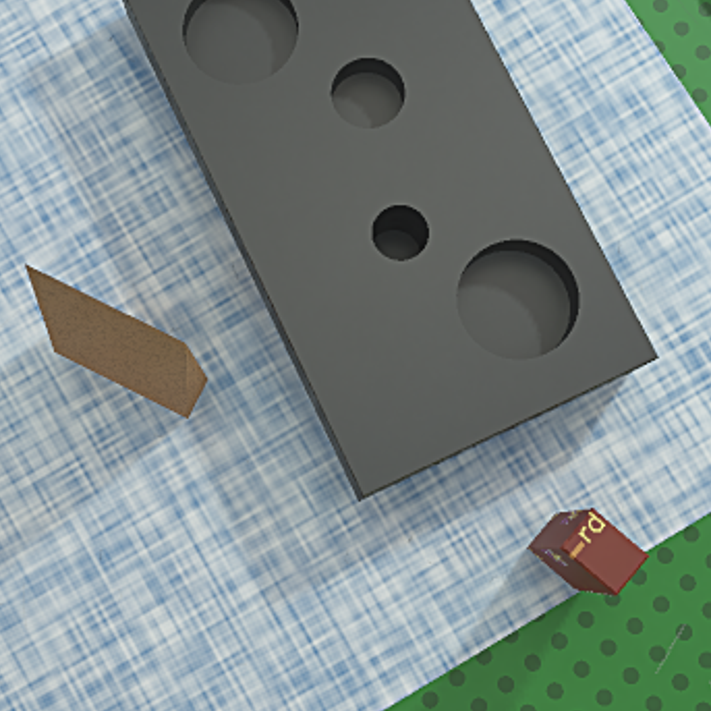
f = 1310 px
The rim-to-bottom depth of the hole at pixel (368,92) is 0.014 meters.
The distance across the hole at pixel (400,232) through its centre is 0.018 meters.
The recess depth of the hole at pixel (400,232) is 0.034 meters.
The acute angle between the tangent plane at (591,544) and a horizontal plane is 0°.
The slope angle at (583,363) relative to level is 0°.
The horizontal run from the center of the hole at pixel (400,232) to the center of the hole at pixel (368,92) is 0.048 meters.
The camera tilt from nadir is 8°.
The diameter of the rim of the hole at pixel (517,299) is 0.039 meters.
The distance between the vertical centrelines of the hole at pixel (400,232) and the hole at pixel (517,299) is 0.043 meters.
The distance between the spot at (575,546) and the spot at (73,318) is 0.165 meters.
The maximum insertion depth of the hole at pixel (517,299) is 0.016 meters.
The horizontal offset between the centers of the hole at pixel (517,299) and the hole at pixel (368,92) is 0.083 meters.
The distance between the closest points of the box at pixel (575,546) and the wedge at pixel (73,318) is 0.122 meters.
